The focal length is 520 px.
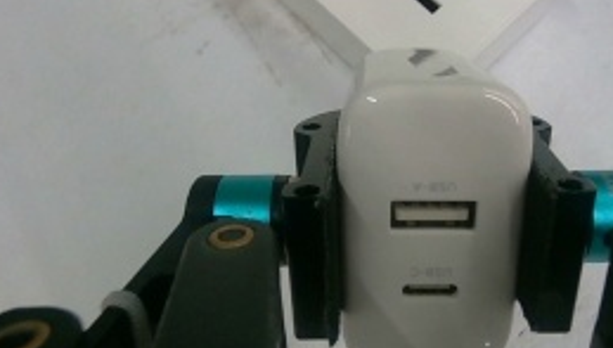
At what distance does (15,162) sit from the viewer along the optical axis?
0.223 m

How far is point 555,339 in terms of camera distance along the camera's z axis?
0.580ft

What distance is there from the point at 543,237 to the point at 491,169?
1.5 centimetres

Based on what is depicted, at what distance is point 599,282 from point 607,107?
7.2cm

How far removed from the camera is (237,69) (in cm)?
22.2

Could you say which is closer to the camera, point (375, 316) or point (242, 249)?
point (242, 249)

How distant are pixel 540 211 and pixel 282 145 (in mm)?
138

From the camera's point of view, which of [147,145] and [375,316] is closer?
[375,316]

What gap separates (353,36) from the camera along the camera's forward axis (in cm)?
19.0

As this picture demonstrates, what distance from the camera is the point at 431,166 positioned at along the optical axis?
89 mm

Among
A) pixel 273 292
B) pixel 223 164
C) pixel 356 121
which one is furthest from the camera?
pixel 223 164

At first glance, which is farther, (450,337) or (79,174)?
(79,174)

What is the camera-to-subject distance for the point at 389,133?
0.089 metres

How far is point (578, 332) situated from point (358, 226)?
131mm

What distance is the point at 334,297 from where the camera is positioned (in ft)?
0.303

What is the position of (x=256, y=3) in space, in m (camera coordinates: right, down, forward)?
(-0.021, -0.074, 0.230)

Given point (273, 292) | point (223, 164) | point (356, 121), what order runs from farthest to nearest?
1. point (223, 164)
2. point (356, 121)
3. point (273, 292)

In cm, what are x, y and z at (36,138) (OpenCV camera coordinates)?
(-10.8, -1.4, 22.5)

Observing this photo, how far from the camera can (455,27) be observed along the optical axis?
0.600 ft

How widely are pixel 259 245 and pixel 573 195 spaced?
0.049 metres

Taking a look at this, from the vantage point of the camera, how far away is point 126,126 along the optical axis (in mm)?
221

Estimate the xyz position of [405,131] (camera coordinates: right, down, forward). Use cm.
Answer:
(1.7, -0.7, 8.8)

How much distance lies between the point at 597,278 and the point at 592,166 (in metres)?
0.044
